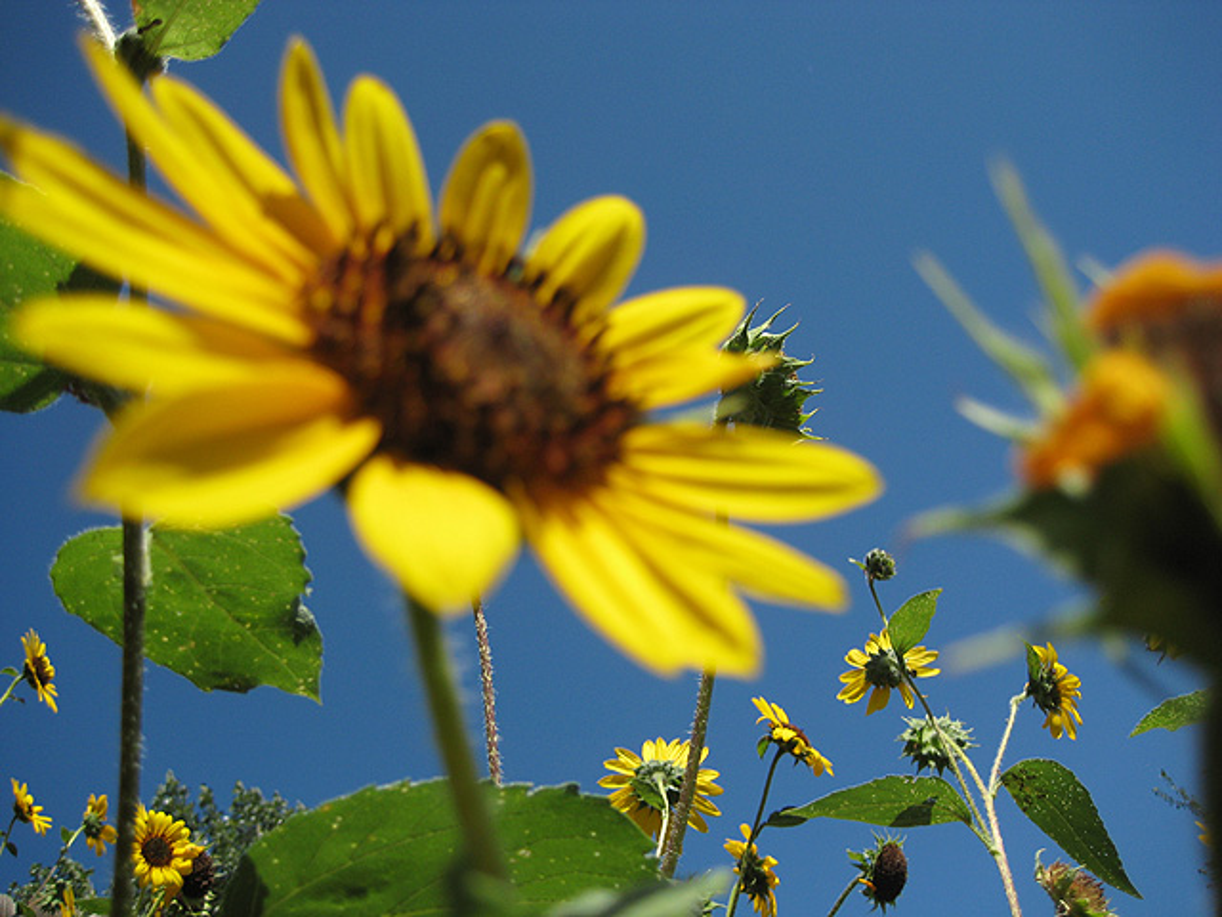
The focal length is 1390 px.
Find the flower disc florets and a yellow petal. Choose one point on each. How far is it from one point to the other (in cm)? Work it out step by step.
Flower disc florets: at (466, 367), depth ≈ 14.7 cm
Yellow petal: at (230, 451), depth ≈ 12.2 cm
Difference across the image ≈ 2.0 cm
Depth difference = 14.7 - 12.2 = 2.5 cm
Total distance = √(difference across the image² + depth difference²) = √(2.0² + 2.5²) = 3.2 cm
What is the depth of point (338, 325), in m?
0.147
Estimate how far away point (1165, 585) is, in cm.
10.9
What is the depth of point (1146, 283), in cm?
12.3
